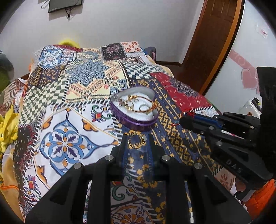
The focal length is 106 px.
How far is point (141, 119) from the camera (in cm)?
17.9
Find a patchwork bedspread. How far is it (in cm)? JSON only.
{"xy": [69, 120], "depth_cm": 17.0}
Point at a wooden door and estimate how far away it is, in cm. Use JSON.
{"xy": [215, 43], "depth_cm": 107.5}
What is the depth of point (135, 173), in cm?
14.4
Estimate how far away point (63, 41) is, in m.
0.793
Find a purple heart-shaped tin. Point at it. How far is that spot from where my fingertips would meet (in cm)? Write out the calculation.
Where the fingertips would meet: pixel (138, 138), depth ≈ 13.1 cm
Purple heart-shaped tin: pixel (138, 123), depth ≈ 18.2 cm
Forward = object depth - fingertip depth = 18.2 - 13.1 = 5.1 cm
Right of the fingertips ≈ 0.0 cm
Down from the fingertips ≈ -1.4 cm
Straight-line distance = √(forward² + right² + down²) = √(5.1² + 0.0² + (-1.4)²) = 5.3 cm
